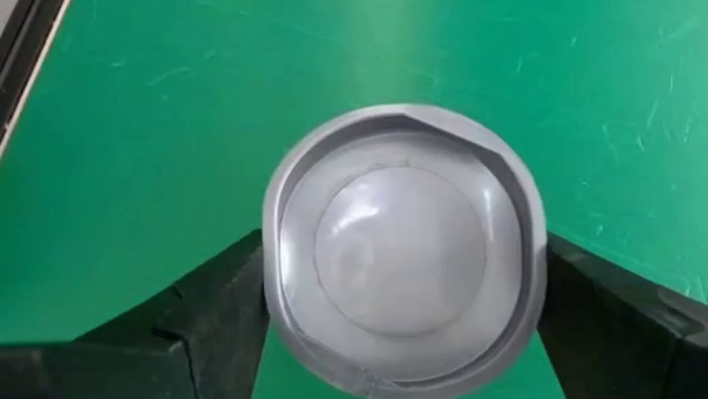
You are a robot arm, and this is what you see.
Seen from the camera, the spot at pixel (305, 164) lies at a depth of 9.9 cm.
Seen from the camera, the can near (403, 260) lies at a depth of 9.6 cm.
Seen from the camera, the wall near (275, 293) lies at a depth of 9.1 cm.
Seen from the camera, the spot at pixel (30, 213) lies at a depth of 15.3 cm.
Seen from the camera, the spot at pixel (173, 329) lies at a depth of 6.4 cm.
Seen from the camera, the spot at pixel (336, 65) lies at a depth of 16.7 cm.
